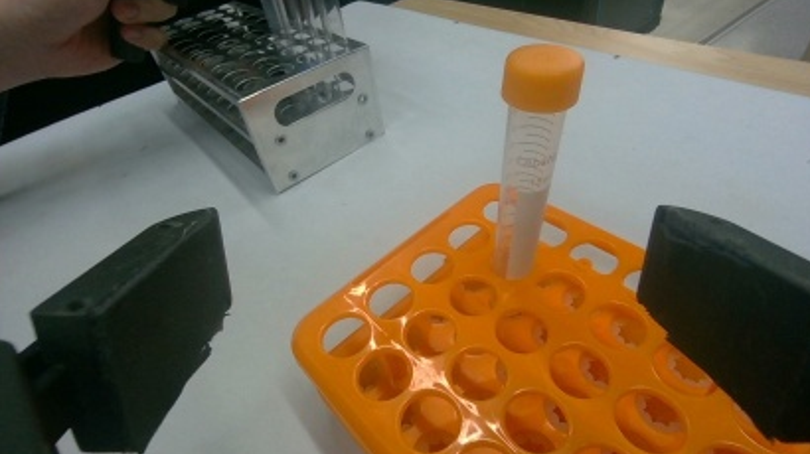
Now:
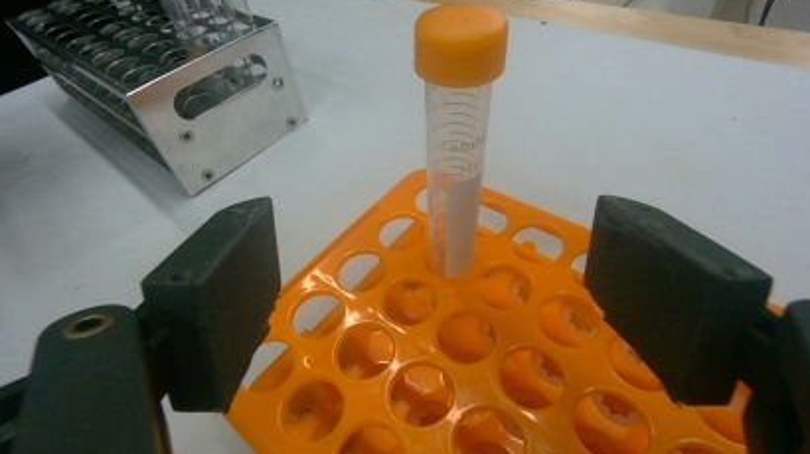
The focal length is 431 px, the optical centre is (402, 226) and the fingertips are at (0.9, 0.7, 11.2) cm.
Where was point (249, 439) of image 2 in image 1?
[327, 390]
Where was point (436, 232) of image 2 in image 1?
[502, 238]
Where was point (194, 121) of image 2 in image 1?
[289, 127]
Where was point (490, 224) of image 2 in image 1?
[551, 237]
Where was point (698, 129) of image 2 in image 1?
[769, 168]
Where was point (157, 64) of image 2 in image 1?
[263, 76]
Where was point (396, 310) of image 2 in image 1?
[458, 304]
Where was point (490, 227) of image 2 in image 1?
[551, 240]
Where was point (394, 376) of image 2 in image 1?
[454, 357]
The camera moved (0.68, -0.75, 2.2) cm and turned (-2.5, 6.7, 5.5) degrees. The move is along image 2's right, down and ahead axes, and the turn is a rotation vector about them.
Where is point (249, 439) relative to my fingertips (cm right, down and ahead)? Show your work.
Same point in image 1: (327, 390)
Lens distortion: small
Corrected for the turn = (327, 390) rotated by (2.5, -6.7, -5.5) degrees = (291, 382)
Parallax in y = 382 − 439 = -57 px
Pixels from centre = 382 − 226 = 156 px
Depth = (focal length × move down − pixels from centre × move ahead) ÷ parallax = (431 × (-0.75) − 156 × 2.2) ÷ (-57) = (-323.25 − 343.2) ÷ (-57) = -666.45 ÷ (-57) = 11.7 cm
Right of the camera = (x − centre x) × depth ÷ focal length = (249 − 402) × 11.7 ÷ 431 = -4.2 cm
Down from the camera = (y − centre y) × depth ÷ focal length = (439 − 226) × 11.7 ÷ 431 = 5.8 cm
Offset = (right, down, depth) − fingertips = (-4.2, 5.8, 11.7) − (0.9, 0.7, 11.2) = (-5.1, 5.1, 0.5) cm
Is that point where the fingertips would close? no
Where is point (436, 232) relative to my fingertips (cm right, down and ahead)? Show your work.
Same point in image 1: (502, 238)
Lens distortion: small
Corrected for the turn = (502, 238) rotated by (2.5, -6.7, -5.5) degrees = (450, 212)
Parallax in y = 212 − 232 = -20 px
Pixels from centre = 212 − 226 = -14 px
Depth = (focal length × move down − pixels from centre × move ahead) ÷ parallax = (431 × (-0.75) − (-14) × 2.2) ÷ (-20) = (-323.25 − (-30.8)) ÷ (-20) = -292.45 ÷ (-20) = 14.6 cm
Right of the camera = (x − centre x) × depth ÷ focal length = (436 − 402) × 14.6 ÷ 431 = 1.2 cm
Down from the camera = (y − centre y) × depth ÷ focal length = (232 − 226) × 14.6 ÷ 431 = 0.2 cm
Offset = (right, down, depth) − fingertips = (1.2, 0.2, 14.6) − (0.9, 0.7, 11.2) = (0.3, -0.5, 3.4) cm
Is that point where the fingertips would close? no
